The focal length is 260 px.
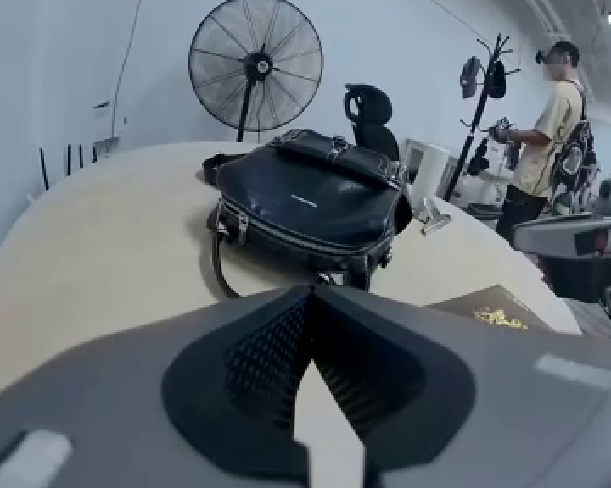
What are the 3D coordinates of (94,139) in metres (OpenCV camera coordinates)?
(-1.133, -0.474, 1.055)

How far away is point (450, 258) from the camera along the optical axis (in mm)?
472

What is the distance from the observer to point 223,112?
4.167 feet

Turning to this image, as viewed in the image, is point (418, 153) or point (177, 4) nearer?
point (177, 4)

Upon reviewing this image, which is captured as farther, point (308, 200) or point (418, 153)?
point (418, 153)

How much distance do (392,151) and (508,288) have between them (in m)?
0.59

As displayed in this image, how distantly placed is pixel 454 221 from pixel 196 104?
149.0 cm

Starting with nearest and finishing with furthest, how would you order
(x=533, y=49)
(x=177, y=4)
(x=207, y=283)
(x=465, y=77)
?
(x=207, y=283) → (x=177, y=4) → (x=465, y=77) → (x=533, y=49)

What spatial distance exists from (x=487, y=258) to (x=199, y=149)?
0.77 metres

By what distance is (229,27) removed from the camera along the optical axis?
959mm

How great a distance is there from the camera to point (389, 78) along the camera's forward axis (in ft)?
5.81

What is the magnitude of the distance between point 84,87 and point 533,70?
16.353 feet

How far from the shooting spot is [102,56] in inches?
32.08

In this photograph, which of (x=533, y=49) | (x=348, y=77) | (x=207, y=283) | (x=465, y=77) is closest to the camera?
(x=207, y=283)

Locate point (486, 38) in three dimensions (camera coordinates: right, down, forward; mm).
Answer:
(2058, -2119, 1841)

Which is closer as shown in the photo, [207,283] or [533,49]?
[207,283]

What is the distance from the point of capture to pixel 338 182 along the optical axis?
378 millimetres

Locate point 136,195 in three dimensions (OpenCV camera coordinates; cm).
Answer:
(-28.8, -6.8, 38.9)

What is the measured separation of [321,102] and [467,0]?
2.03 metres

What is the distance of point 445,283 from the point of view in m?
0.40

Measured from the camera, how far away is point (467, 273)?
43.9 cm

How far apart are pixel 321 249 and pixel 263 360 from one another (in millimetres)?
221

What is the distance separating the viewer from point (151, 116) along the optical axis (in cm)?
124.8
